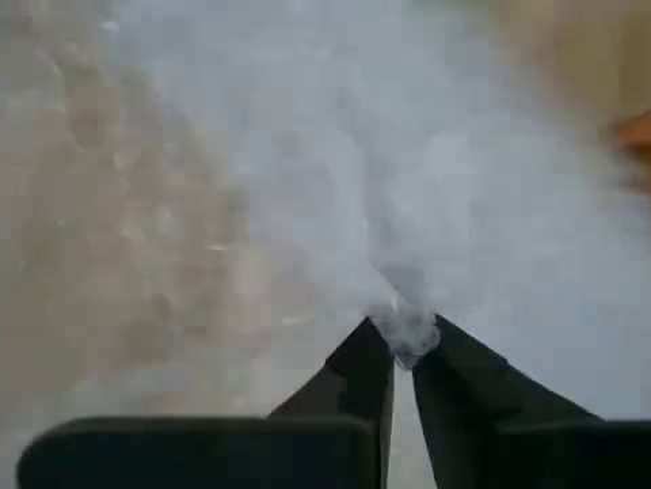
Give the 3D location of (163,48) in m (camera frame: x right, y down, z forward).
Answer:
(-0.079, -0.096, 0.221)

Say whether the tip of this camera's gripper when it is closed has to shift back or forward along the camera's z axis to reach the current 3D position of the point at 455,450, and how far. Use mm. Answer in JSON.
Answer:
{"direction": "back", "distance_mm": 40}

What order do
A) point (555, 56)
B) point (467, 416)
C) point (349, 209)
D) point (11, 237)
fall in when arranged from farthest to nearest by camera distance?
point (555, 56)
point (349, 209)
point (11, 237)
point (467, 416)

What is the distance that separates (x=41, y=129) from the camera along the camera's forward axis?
0.202 metres

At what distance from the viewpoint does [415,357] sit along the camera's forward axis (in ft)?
0.301

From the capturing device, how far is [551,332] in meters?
0.267

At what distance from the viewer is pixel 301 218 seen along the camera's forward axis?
0.754 feet

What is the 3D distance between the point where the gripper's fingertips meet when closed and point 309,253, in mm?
125

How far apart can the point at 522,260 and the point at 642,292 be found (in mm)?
110

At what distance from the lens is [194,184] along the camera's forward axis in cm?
21.7

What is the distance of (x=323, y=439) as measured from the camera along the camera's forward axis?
35 mm

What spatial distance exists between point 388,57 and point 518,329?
182mm

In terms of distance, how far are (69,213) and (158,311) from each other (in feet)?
0.186

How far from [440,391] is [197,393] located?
0.513ft

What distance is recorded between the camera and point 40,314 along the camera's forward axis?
192 mm

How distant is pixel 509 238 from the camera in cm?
26.8

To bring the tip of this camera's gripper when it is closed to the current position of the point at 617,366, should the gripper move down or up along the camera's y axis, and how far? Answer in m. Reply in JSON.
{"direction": "down", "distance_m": 0.062}

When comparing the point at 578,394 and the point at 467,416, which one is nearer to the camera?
the point at 467,416

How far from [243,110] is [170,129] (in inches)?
1.46

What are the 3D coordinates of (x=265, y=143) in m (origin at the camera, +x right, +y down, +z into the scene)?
(-0.031, -0.052, 0.230)

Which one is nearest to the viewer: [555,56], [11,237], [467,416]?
[467,416]

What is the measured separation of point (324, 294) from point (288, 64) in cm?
12.5

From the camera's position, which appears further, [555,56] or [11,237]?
[555,56]

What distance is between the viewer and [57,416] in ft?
0.619

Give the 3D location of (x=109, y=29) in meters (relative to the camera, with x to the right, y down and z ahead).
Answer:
(-0.102, -0.101, 0.216)

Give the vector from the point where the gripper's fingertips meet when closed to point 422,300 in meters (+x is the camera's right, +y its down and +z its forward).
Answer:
(0.035, 0.011, 0.135)

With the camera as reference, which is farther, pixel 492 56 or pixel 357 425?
pixel 492 56
